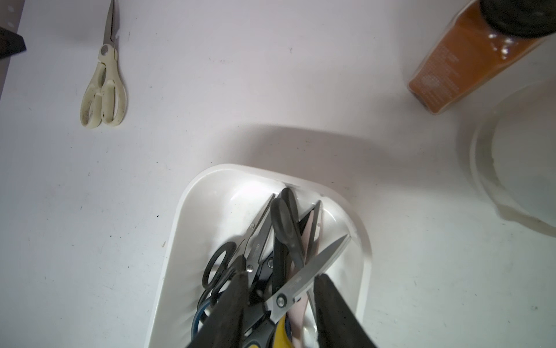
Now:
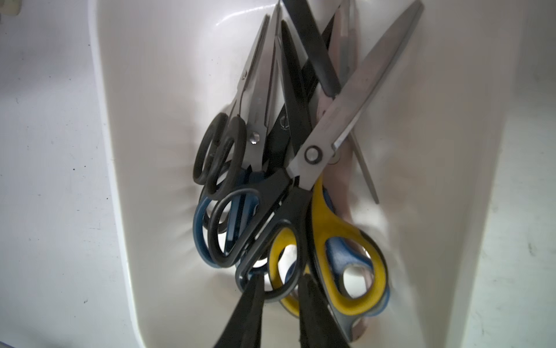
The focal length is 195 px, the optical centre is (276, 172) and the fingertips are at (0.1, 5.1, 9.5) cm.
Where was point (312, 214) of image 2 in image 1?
[273, 342]
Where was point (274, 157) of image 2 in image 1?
[259, 282]
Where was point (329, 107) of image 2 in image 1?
[295, 275]
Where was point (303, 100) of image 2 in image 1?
[283, 256]
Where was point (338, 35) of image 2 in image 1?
[309, 225]
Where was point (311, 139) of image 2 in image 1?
[282, 290]
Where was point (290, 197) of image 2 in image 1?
[263, 324]
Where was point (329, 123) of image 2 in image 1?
[293, 286]
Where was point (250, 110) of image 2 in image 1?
[251, 250]
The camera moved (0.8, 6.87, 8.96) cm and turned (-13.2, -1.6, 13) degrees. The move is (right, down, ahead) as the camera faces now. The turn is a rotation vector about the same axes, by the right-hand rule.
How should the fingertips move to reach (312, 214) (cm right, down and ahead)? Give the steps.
In image 1: (273, 342)
Lens distortion: small, but non-square pixels can throw off triangulation
Estimated depth: about 10.1 cm
Right of the camera: about 1.8 cm
Down from the camera: about 2.0 cm
From the fingertips = (right, down, depth) - fingertips = (1.8, 2.0, 10.1) - (0.1, 5.1, 9.5) = (1.7, -3.1, 0.6) cm
Between the fingers? no
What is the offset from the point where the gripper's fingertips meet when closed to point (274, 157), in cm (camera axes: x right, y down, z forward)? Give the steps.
In image 1: (259, 282)
Lens distortion: small, but non-square pixels can throw off triangulation
Estimated depth: about 11.4 cm
Right of the camera = (x - centre x) * depth / focal length = (274 - 276) * 11.4 / 195 = -0.1 cm
Down from the camera = (y - centre y) * depth / focal length = (157 - 172) * 11.4 / 195 = -0.9 cm
From the fingertips = (right, down, depth) - fingertips = (-0.1, -0.9, 11.4) - (0.1, 5.1, 9.5) = (-0.2, -6.0, 1.9) cm
Between the fingers? no
